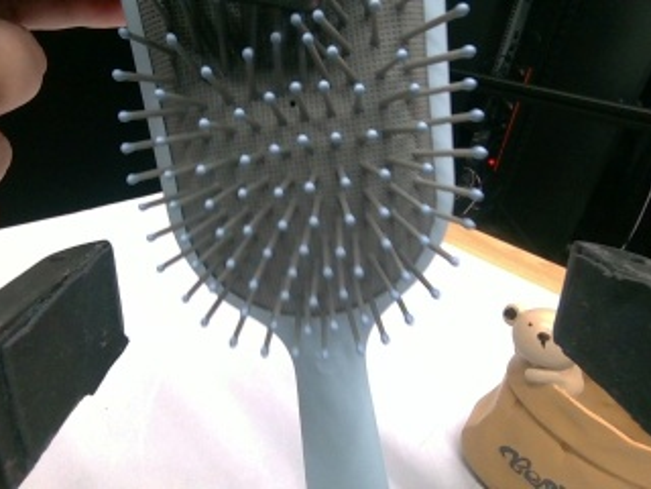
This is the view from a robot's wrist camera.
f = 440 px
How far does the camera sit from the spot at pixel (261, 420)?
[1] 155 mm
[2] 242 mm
[2] 242 mm
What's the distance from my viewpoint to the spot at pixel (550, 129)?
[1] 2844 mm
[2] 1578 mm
[2] 1578 mm
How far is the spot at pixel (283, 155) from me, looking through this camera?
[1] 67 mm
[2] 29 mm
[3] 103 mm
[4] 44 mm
[3] 103 mm
